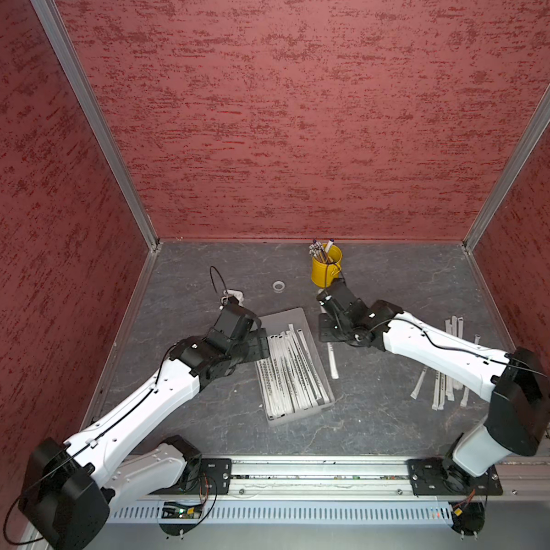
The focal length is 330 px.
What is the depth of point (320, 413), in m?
0.842
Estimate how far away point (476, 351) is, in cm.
48.9
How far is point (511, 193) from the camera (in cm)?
104.9
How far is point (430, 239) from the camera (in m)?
1.275
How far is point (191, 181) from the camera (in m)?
1.069
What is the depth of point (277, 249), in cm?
121.0
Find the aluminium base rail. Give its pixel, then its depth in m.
(525, 476), 0.773 m
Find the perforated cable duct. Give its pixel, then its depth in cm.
(144, 515), 71.4 cm
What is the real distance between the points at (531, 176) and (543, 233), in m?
0.176
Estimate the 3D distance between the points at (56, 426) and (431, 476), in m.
0.875
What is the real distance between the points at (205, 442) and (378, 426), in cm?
42.8
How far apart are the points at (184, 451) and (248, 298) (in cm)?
50.5
